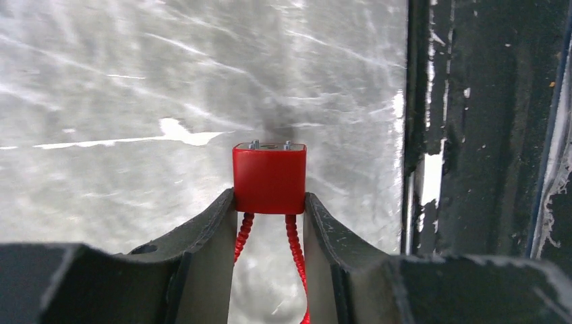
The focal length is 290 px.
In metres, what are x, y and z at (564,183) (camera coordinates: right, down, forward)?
(0.145, 0.010, 0.150)

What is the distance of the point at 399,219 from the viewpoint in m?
0.170

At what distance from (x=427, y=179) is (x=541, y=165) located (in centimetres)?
5.6

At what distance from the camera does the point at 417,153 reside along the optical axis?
0.519 ft

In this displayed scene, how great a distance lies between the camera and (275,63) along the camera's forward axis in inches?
5.96

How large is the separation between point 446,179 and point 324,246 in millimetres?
112

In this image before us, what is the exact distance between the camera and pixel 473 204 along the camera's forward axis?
0.531 feet

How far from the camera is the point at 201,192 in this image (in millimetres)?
177

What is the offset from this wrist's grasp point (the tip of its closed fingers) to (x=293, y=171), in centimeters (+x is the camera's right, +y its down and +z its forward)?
(1.0, -1.4, -2.1)

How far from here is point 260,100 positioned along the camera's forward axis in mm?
158

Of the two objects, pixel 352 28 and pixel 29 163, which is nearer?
pixel 352 28

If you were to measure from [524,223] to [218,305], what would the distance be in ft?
0.551

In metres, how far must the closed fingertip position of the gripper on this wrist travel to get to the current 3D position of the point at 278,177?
0.023

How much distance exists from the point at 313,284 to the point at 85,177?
162 millimetres

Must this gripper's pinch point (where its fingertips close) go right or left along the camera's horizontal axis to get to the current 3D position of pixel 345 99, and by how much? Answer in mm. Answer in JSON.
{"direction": "right", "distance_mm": 38}

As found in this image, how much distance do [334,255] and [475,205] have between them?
0.428 feet

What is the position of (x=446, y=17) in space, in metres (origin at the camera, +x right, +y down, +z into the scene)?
(0.077, -0.070, 0.137)

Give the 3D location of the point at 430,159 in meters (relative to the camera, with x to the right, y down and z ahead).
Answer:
(0.079, -0.002, 0.158)

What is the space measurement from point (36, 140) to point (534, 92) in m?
0.279

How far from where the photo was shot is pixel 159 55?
0.156 meters

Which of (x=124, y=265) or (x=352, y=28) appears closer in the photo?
(x=124, y=265)

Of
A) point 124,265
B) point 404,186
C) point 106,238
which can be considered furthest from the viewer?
point 106,238

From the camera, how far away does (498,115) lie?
147mm

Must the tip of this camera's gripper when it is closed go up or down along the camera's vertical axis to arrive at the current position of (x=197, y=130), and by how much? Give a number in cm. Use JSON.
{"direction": "up", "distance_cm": 3.6}

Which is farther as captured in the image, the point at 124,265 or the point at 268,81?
the point at 268,81

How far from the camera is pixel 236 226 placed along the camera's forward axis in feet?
0.421

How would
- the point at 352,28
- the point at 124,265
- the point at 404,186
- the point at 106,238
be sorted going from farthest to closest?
1. the point at 106,238
2. the point at 404,186
3. the point at 352,28
4. the point at 124,265
